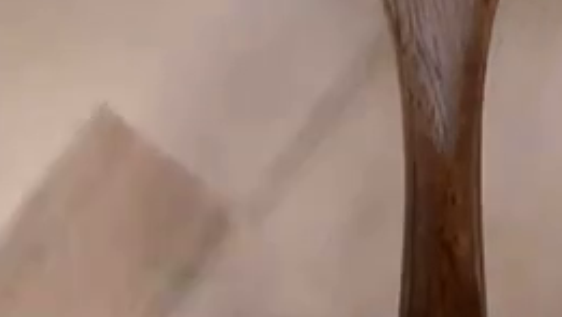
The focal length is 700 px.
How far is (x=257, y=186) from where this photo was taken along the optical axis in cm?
15.5

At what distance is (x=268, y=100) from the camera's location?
0.156 meters

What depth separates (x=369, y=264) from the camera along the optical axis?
150mm

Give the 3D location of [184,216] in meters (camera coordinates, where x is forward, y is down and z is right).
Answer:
(0.157, 0.013, -0.021)

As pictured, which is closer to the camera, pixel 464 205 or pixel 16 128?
pixel 464 205

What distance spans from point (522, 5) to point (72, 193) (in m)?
0.107

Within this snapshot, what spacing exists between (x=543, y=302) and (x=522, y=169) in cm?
2.9

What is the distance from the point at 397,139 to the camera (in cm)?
15.1

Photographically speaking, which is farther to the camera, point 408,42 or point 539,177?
point 539,177

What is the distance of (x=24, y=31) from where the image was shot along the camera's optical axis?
0.166m

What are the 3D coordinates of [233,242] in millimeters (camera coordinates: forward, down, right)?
(155, 19, -10)

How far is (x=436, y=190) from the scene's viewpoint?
9.1 cm

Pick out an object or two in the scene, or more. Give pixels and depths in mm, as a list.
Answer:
- spoon (436, 167): 91 mm

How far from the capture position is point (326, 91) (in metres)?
0.154

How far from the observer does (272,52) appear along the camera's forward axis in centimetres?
15.7

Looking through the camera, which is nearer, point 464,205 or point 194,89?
point 464,205

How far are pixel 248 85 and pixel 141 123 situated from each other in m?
0.025

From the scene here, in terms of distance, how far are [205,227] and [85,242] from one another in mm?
27
